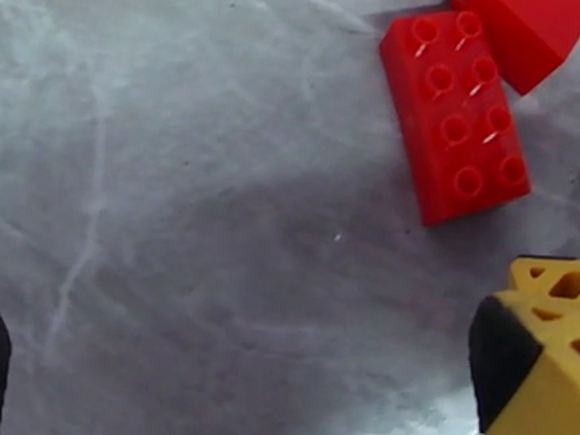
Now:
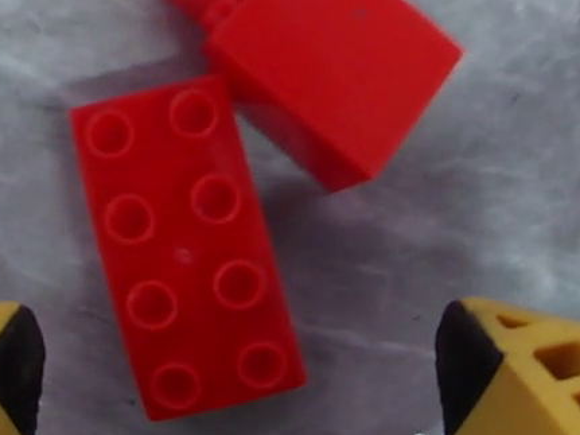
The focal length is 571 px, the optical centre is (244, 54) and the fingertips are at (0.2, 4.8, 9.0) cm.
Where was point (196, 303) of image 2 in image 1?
[477, 130]
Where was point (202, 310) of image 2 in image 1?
[480, 134]
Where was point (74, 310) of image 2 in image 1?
[371, 162]
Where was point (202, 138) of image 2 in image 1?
[475, 37]
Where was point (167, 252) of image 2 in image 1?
[461, 99]
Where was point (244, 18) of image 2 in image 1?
out of view
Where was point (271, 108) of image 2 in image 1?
[505, 30]
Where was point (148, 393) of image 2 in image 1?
[451, 189]
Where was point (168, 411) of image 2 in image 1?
[462, 201]
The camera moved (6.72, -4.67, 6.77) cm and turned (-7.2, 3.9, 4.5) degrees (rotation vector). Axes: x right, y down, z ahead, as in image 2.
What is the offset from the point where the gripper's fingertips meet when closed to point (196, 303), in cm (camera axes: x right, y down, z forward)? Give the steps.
In image 1: (477, 130)
Lens distortion: small
With the camera's turn undone = (477, 130) rotated by (7.2, -3.9, -4.5) degrees = (434, 40)
Parallax in y = 40 - 303 = -263 px
Pixels from centre = 40 - 54 = -14 px
Depth = (focal length * move down - pixels from centre * move ahead) / parallax = (571 * (-4.67) - (-14) * 6.77) / (-263) = (-2666.57 - (-94.78)) / (-263) = -2571.79 / (-263) = 9.8 cm
Right of the camera ≈ -0.9 cm
Down from the camera ≈ 4.6 cm
Offset = (right, down, depth) - fingertips = (-0.9, 4.6, 9.8) - (0.2, 4.8, 9.0) = (-1.1, -0.2, 0.8) cm
Between the fingers? maybe
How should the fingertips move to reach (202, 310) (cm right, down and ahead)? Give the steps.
In image 1: (480, 134)
Lens distortion: small
With the camera's turn undone = (480, 134) rotated by (7.2, -3.9, -4.5) degrees = (437, 44)
Parallax in y = 44 - 310 = -266 px
Pixels from centre = 44 - 54 = -10 px
Depth = (focal length * move down - pixels from centre * move ahead) / parallax = (571 * (-4.67) - (-10) * 6.77) / (-266) = (-2666.57 - (-67.7)) / (-266) = -2598.87 / (-266) = 9.8 cm
Right of the camera ≈ -0.8 cm
Down from the camera ≈ 4.7 cm
Offset = (right, down, depth) - fingertips = (-0.8, 4.7, 9.8) - (0.2, 4.8, 9.0) = (-1.0, -0.1, 0.8) cm
Between the fingers? maybe
